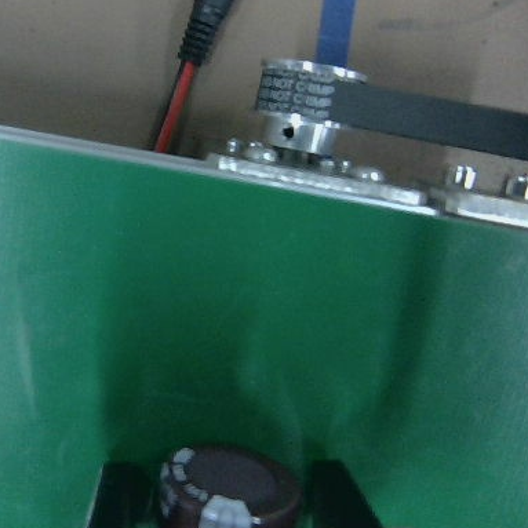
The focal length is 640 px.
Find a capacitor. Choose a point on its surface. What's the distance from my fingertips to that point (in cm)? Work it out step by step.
Where the fingertips would meet: at (222, 497), depth ≈ 16.0 cm
Capacitor: at (228, 499), depth ≈ 13.3 cm
Forward = object depth - fingertip depth = 13.3 - 16.0 = -2.7 cm
Right of the fingertips ≈ -0.1 cm
Down from the fingertips ≈ -0.9 cm
Distance = √(forward² + right² + down²) = √((-2.7)² + (-0.1)² + (-0.9)²) = 2.8 cm
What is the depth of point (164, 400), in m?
0.145
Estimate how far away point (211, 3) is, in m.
0.184
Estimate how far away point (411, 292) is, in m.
0.141
